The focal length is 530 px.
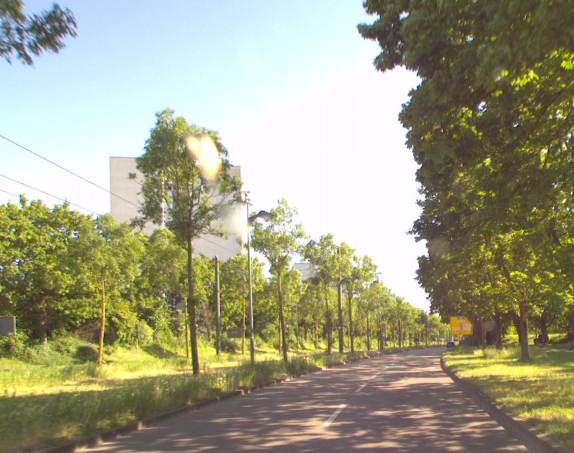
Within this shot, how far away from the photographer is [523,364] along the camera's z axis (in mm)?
21620

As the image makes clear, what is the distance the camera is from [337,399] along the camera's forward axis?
12948 millimetres

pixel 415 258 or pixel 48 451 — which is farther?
pixel 415 258

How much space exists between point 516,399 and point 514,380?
15.8ft

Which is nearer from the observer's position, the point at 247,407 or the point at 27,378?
the point at 247,407

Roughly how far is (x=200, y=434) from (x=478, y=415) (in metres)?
5.13

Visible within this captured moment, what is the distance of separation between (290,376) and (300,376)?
172 cm

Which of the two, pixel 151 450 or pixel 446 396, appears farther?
pixel 446 396

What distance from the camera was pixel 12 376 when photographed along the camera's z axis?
66.4ft

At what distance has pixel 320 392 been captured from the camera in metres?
14.7

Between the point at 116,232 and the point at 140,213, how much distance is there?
45.6 feet

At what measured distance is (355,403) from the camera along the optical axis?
11684 mm

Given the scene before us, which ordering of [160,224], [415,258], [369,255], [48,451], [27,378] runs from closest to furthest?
[48,451] < [160,224] < [27,378] < [415,258] < [369,255]

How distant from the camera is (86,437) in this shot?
803 centimetres

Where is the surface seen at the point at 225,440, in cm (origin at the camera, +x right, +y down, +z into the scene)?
(-93, 322, 790)

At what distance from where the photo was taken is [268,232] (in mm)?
26114

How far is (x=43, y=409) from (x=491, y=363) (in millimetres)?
20000

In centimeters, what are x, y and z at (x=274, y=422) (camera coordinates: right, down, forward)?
(-23, 360, 958)

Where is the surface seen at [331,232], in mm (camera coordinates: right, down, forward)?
(3180, 445, 36157)

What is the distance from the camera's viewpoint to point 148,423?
979 cm

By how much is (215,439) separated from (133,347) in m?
47.3

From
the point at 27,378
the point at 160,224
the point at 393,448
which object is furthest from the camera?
the point at 27,378

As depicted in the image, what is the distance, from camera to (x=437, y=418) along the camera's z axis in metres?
9.05
